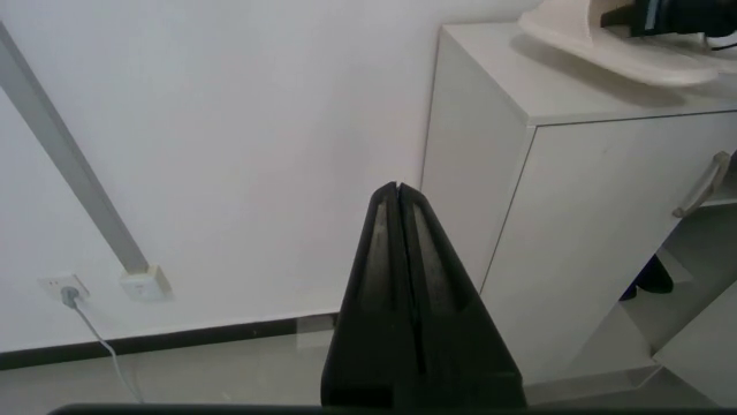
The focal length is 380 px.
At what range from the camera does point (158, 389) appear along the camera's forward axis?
0.83m

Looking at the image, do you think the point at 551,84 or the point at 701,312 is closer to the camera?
the point at 551,84

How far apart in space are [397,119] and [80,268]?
2.082 ft

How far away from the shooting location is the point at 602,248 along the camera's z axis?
0.46m

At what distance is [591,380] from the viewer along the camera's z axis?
2.857ft

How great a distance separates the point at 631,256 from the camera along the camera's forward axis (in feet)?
1.60

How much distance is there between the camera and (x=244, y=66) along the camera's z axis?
1.698 ft

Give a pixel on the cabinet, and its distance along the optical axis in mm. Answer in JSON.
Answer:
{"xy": [576, 231], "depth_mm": 427}

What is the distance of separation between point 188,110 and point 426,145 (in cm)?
37.2

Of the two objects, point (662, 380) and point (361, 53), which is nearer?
point (361, 53)

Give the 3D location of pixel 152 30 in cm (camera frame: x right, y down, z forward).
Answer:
(-26.7, -22.5, 47.3)

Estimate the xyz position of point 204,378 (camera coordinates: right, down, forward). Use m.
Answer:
(-0.365, 0.380, 0.852)

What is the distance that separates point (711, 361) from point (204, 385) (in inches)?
39.90

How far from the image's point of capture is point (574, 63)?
0.40m

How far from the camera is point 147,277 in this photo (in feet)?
2.31

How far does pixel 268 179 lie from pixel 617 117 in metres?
0.49

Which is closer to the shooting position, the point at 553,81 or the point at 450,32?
the point at 553,81

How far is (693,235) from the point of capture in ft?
2.23
